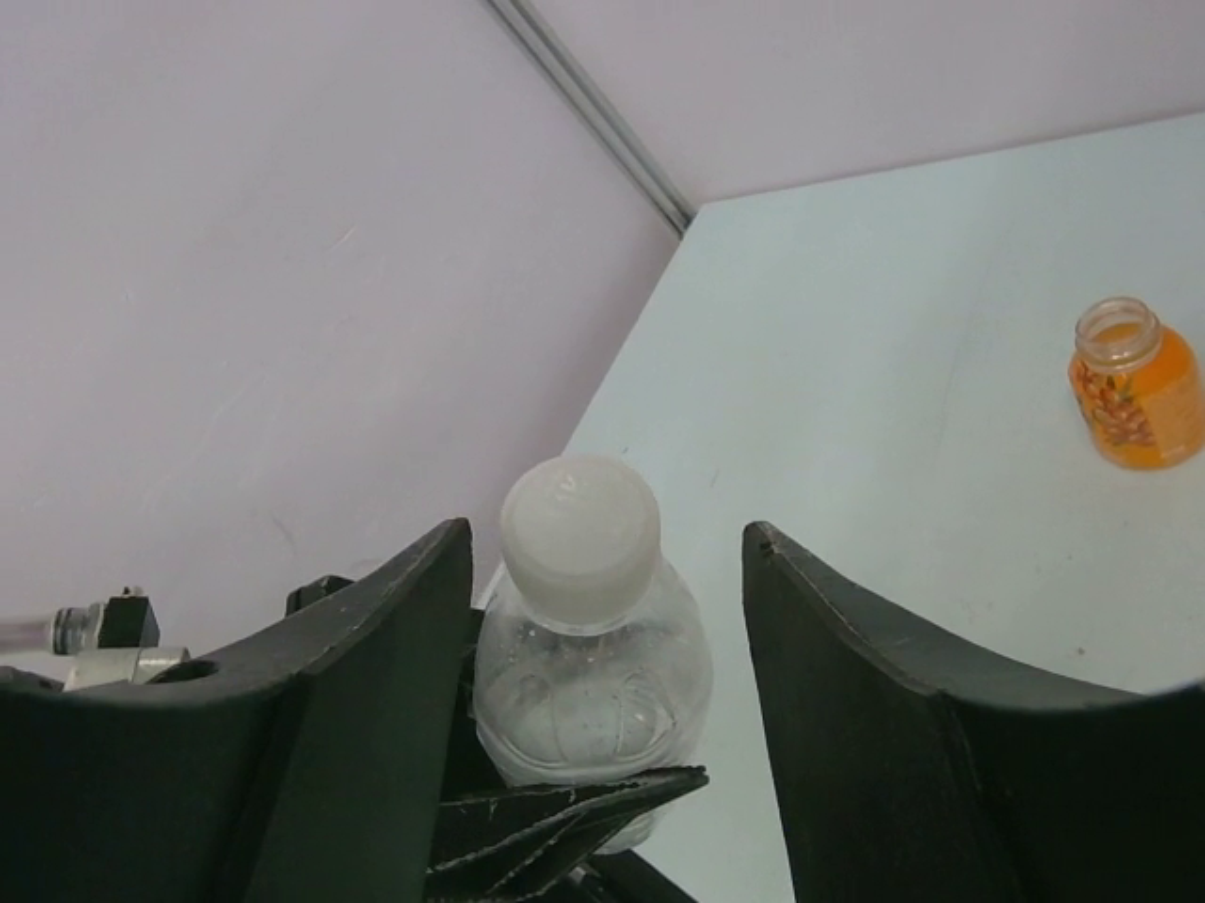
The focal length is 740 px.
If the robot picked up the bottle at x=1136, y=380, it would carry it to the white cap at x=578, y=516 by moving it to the left in the frame.
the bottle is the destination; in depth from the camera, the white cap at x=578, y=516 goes farther
